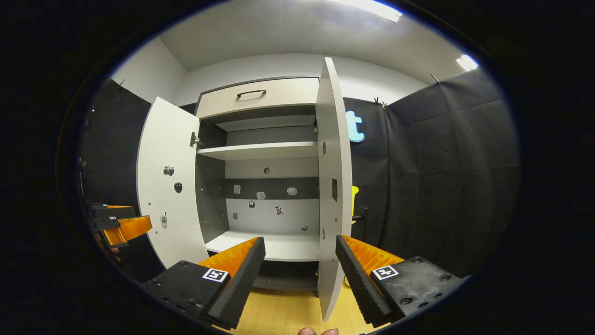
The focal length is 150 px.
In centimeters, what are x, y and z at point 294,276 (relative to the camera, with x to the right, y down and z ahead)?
(-2.0, 54.8, 52.3)

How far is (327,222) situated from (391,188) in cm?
83.9

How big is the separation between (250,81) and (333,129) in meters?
0.47

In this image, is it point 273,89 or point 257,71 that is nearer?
point 273,89

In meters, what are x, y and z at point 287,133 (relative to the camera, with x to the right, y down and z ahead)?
(-0.052, -0.214, 0.724)

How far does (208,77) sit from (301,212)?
1.60 m

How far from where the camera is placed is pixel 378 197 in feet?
3.00

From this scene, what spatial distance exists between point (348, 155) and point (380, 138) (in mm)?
950

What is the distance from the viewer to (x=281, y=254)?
0.47 metres

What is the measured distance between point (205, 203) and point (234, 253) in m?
0.53

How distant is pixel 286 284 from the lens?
47.4cm

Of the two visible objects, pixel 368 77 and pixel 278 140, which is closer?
pixel 278 140

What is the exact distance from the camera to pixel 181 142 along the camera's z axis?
0.36 metres

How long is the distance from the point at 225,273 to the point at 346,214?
169 millimetres

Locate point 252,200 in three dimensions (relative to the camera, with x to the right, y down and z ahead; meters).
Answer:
(-0.234, 0.167, 0.716)

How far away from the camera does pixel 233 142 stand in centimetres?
71.2

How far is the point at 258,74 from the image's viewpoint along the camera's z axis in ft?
3.39

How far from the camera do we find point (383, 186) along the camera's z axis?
0.92m

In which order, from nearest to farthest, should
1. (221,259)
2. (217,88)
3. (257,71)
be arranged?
(221,259) < (217,88) < (257,71)

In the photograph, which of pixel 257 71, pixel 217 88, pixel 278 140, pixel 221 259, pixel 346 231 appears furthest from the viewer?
pixel 257 71

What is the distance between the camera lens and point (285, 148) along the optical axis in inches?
19.66

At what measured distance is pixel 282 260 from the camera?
0.44 metres

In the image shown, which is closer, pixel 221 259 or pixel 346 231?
pixel 221 259
